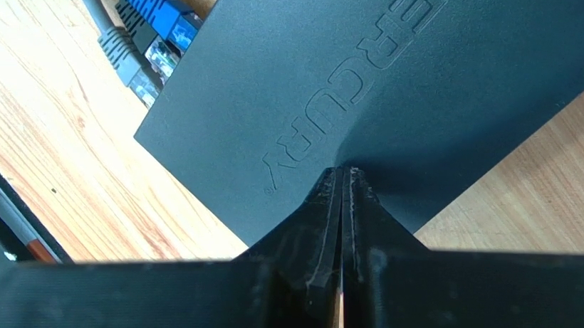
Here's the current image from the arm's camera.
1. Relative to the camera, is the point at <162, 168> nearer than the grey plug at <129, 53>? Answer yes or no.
No
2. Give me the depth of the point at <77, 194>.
Approx. 24.9 cm
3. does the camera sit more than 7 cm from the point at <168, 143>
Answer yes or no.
Yes
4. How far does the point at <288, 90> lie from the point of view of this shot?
Approx. 14.9 cm
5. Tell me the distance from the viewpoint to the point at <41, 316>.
Approx. 3.5 cm
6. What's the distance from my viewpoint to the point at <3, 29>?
Approx. 22.7 cm
